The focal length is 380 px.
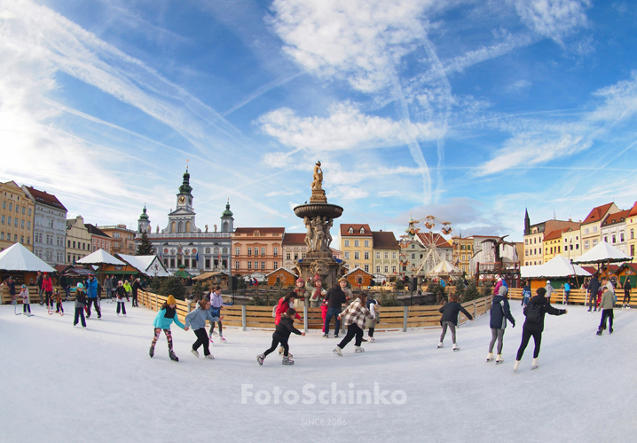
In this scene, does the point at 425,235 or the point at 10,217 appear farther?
the point at 425,235

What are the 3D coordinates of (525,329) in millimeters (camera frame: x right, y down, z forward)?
(3830, 2004, 6973)

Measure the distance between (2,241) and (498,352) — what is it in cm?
6033

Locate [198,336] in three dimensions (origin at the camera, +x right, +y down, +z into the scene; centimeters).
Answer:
(-256, 244, 802)

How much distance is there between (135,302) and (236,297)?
626 cm

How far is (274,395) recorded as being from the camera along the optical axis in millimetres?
5870

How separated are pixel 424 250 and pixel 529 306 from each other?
66977mm

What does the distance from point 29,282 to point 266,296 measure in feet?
59.9

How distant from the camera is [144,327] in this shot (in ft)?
42.5

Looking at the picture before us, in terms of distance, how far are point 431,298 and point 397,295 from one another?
2185mm

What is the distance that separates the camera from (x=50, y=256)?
57.4m

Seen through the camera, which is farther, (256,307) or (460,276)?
(460,276)

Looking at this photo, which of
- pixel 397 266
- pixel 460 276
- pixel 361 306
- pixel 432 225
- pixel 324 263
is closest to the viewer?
pixel 361 306

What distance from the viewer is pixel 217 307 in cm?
1055

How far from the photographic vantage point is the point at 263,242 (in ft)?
230

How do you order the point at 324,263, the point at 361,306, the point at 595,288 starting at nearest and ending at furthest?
the point at 361,306, the point at 595,288, the point at 324,263

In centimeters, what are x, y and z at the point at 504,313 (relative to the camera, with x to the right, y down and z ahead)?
(366, 182, 742)

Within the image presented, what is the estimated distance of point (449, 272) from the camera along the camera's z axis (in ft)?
112

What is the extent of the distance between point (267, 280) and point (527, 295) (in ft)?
115

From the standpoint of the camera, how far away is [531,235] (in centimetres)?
7744

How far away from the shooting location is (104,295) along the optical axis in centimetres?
2661

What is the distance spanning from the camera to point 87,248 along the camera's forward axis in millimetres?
68428

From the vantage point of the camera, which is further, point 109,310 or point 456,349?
point 109,310
